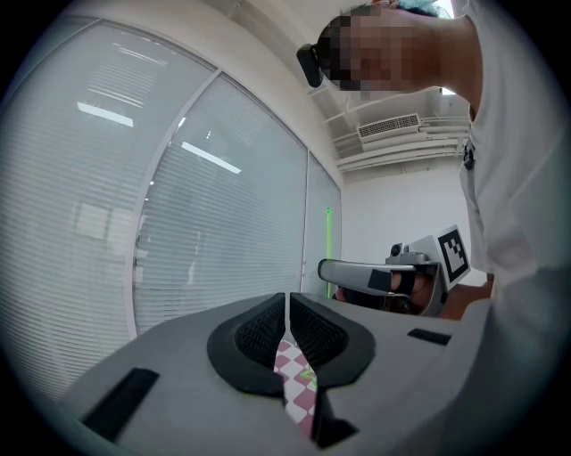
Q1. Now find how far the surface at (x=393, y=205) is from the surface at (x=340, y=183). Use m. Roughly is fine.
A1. Just about 0.89 meters.

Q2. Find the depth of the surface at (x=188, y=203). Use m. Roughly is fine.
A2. 0.48 meters.

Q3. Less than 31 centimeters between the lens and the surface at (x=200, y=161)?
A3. Nope.

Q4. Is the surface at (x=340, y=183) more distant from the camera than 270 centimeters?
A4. Nope.

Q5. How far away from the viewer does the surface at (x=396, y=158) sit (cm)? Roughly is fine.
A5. 149 centimeters from the camera.

